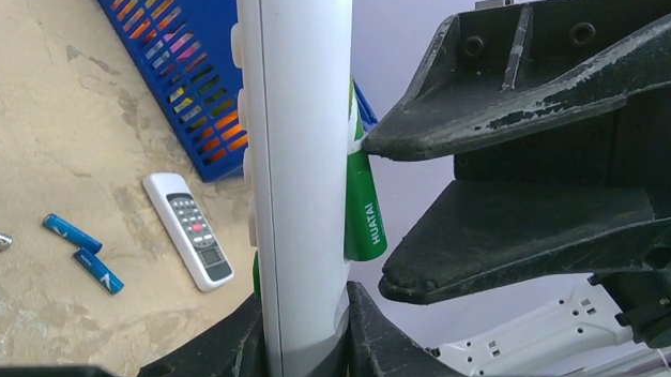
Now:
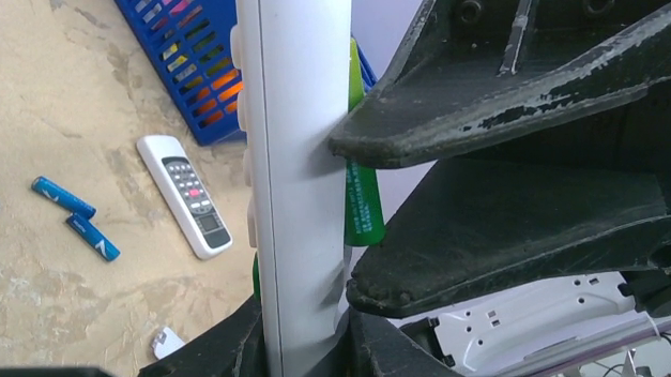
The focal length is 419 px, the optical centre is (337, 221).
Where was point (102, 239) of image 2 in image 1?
[107, 272]
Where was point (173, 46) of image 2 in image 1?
[180, 89]
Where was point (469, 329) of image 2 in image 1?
[470, 359]
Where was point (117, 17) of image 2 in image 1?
[128, 64]
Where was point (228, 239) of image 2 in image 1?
[229, 272]
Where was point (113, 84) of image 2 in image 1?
[123, 125]
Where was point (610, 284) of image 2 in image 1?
[607, 314]
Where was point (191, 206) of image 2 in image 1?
[193, 240]
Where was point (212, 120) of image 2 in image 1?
[216, 157]
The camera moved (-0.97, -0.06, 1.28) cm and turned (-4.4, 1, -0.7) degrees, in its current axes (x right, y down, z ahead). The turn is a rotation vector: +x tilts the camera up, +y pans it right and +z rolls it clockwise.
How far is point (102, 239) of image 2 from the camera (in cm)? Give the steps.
Match in image 1: (107, 272)
Lens distortion: small
Corrected for the turn = (107, 272) rotated by (4.4, -1, 0.7) degrees = (98, 237)
Shift in x = 98 − 102 = -4 px, too small to triangulate
Depth ≈ 30.6 cm
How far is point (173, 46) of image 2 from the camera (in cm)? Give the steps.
Match in image 1: (180, 89)
Lens distortion: small
Corrected for the turn = (180, 89) rotated by (4.4, -1, 0.7) degrees = (169, 50)
Shift in x = 169 − 173 = -4 px, too small to triangulate
Depth ≈ 48.3 cm
